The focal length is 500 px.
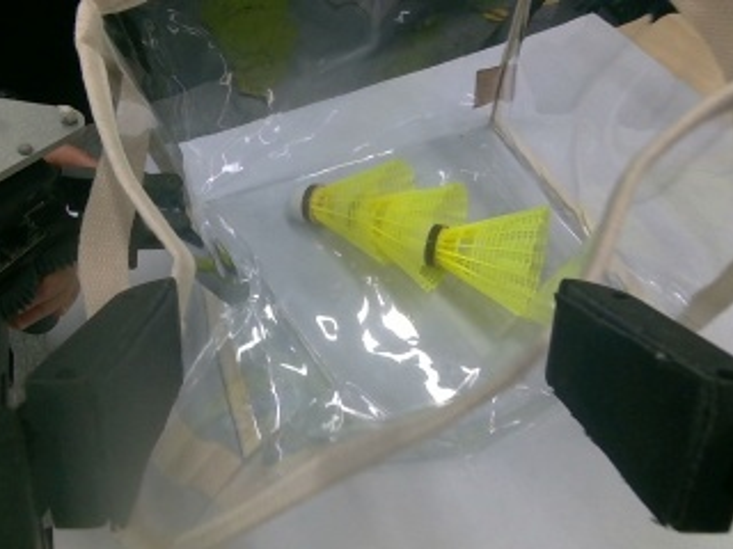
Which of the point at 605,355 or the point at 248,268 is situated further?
the point at 248,268

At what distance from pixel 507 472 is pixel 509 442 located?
0.050 ft

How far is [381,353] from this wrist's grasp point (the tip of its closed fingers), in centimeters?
18.3

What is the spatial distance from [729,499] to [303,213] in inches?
11.11

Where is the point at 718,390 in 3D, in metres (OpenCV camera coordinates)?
(0.045, 0.015, 0.068)

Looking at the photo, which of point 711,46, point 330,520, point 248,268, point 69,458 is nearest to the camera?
point 69,458

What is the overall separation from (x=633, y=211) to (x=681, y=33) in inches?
9.62

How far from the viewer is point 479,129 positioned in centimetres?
38.5

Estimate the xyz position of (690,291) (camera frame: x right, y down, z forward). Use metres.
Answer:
(0.190, 0.010, 0.311)

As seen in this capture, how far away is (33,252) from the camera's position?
19.1 centimetres

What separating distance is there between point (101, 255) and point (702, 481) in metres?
0.203

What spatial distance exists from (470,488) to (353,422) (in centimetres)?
6.7

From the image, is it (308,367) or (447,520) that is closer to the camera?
(447,520)

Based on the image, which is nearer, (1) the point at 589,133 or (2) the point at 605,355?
(2) the point at 605,355

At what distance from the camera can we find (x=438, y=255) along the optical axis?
29.6 cm

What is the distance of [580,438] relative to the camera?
0.267 m

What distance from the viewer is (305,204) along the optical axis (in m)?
0.326

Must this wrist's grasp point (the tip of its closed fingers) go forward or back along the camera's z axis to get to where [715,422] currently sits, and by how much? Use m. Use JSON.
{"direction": "back", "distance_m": 0.044}

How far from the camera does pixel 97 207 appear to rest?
190mm

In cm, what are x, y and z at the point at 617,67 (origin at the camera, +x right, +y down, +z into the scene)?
(20.0, -16.7, 41.8)

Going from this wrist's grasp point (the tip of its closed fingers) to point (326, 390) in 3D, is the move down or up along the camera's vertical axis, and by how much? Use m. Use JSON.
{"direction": "down", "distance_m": 0.056}

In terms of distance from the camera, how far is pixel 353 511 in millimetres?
248

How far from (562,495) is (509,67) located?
0.264m

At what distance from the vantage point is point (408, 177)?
1.020 ft

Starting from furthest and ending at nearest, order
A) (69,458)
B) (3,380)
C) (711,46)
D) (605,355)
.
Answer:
(711,46) → (3,380) → (605,355) → (69,458)

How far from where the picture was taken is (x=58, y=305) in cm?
22.4

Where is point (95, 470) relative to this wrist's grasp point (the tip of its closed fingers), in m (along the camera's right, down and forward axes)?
(-0.034, 0.018, -0.050)
